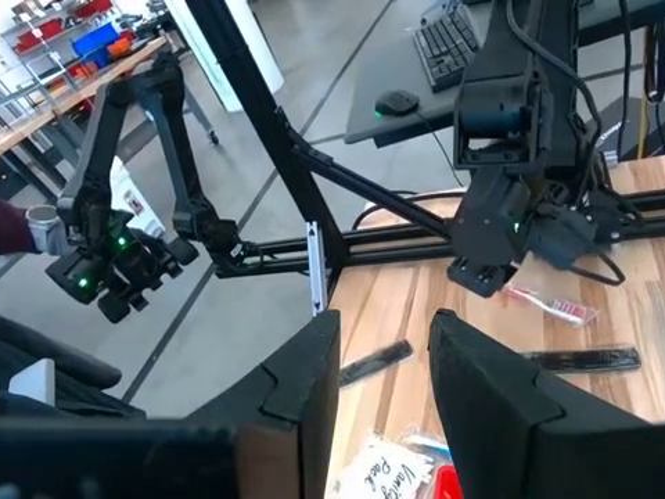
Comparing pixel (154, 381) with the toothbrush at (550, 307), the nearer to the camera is the toothbrush at (550, 307).
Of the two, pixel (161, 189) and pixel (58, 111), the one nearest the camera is pixel (58, 111).
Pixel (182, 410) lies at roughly 1.84m from the camera.
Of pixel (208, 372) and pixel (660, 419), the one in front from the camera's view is pixel (660, 419).
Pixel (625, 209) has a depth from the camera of 0.59m.
